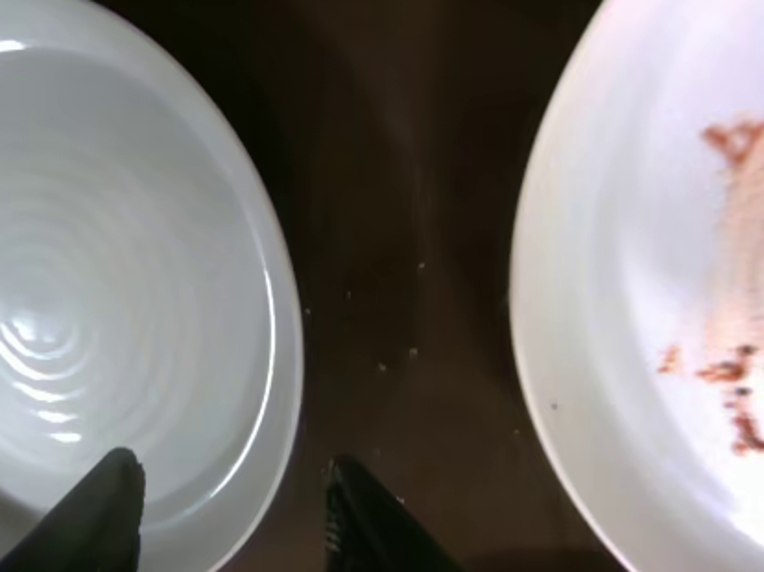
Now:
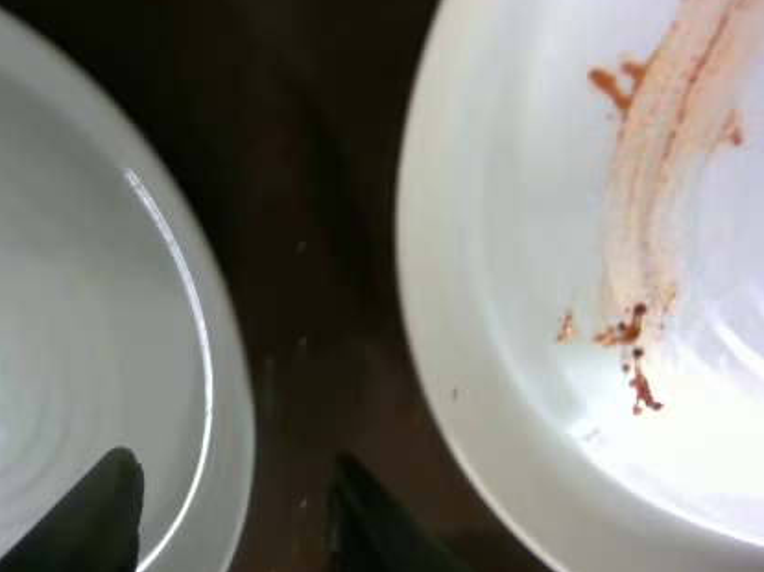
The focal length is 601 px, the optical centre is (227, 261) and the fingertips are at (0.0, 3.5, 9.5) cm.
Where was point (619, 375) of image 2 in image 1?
[721, 411]
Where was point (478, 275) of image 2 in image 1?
[584, 304]
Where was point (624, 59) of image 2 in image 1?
[741, 119]
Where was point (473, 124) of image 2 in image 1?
[588, 169]
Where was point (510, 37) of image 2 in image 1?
[627, 96]
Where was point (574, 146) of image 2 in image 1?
[685, 196]
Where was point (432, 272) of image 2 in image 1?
[541, 296]
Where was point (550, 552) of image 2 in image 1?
out of view
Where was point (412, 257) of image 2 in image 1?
[525, 285]
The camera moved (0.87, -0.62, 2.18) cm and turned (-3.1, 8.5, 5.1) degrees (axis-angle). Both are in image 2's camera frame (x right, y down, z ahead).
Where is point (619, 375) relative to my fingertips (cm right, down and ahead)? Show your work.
Match in image 1: (721, 411)
Lens distortion: small
Without the rotation = (721, 411) rotated by (3.1, -8.5, -5.1) degrees = (592, 328)
Parallax in y = 328 - 375 = -47 px
Pixels from centre = 328 - 261 = 67 px
Depth = (focal length * move down - pixels from centre * move ahead) / parallax = (601 * (-0.62) - 67 * 2.18) / (-47) = (-372.62 - 146.06) / (-47) = -518.68 / (-47) = 11.0 cm
Right of the camera = (x - centre x) * depth / focal length = (619 - 227) * 11.0 / 601 = 7.2 cm
Down from the camera = (y - centre y) * depth / focal length = (375 - 261) * 11.0 / 601 = 2.1 cm
From the fingertips = (right, down, depth) - fingertips = (7.2, 2.1, 11.0) - (0.0, 3.5, 9.5) = (7.2, -1.4, 1.5) cm
Between the fingers? no
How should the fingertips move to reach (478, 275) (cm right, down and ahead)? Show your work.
Match in image 1: (584, 304)
Lens distortion: small
Without the rotation = (584, 304) rotated by (3.1, -8.5, -5.1) degrees = (473, 244)
Parallax in y = 244 - 275 = -31 px
Pixels from centre = 244 - 261 = -17 px
Depth = (focal length * move down - pixels from centre * move ahead) / parallax = (601 * (-0.62) - (-17) * 2.18) / (-31) = (-372.62 - (-37.06)) / (-31) = -335.56 / (-31) = 10.8 cm
Right of the camera = (x - centre x) * depth / focal length = (478 - 227) * 10.8 / 601 = 4.5 cm
Down from the camera = (y - centre y) * depth / focal length = (275 - 261) * 10.8 / 601 = 0.3 cm
From the fingertips = (right, down, depth) - fingertips = (4.5, 0.3, 10.8) - (0.0, 3.5, 9.5) = (4.5, -3.2, 1.3) cm
Between the fingers? no
